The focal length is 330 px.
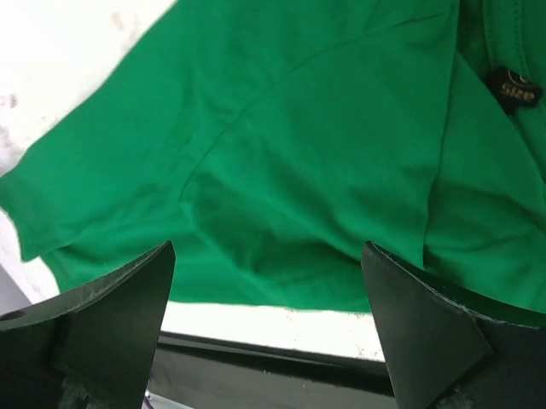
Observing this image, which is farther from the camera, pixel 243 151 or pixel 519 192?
pixel 243 151

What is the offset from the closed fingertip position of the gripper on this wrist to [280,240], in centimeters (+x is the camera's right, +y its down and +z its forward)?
(0.8, 0.2, 6.5)

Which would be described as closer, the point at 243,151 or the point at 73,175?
the point at 243,151

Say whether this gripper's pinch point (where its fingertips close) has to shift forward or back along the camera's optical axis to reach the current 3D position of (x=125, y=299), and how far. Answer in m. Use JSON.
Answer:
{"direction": "back", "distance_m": 0.048}

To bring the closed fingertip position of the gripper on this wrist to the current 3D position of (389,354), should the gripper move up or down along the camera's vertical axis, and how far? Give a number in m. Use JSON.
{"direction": "down", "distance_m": 0.032}

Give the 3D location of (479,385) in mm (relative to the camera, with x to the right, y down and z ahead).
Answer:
(42, 37, 67)

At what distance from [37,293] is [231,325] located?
1.706 ft

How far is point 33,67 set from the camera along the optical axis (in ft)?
0.91

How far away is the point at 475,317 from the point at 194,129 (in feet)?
0.60

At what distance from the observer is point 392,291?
11.3cm

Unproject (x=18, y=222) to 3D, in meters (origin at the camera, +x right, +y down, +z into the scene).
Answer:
(-0.358, 0.025, 0.467)

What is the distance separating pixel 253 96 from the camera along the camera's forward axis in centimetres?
17.6

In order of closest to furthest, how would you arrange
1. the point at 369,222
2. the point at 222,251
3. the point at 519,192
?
the point at 519,192 < the point at 369,222 < the point at 222,251

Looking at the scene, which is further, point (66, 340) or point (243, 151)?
point (243, 151)

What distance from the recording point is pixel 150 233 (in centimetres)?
30.1

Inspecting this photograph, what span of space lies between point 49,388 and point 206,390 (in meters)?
0.41

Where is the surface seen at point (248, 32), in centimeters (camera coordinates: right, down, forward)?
(-1.1, -8.3, 16.0)

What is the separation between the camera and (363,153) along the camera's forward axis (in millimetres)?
161

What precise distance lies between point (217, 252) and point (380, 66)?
15.4 cm

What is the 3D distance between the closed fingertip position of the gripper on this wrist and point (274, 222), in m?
0.06

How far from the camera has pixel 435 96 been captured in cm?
13.3

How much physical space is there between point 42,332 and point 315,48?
0.14m

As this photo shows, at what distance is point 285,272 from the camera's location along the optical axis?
0.21 m

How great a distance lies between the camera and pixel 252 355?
33.5 centimetres

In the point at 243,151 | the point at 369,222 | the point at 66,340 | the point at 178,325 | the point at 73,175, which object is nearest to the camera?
the point at 66,340

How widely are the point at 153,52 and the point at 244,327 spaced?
24.0 centimetres

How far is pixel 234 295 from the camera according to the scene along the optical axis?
26.9 cm
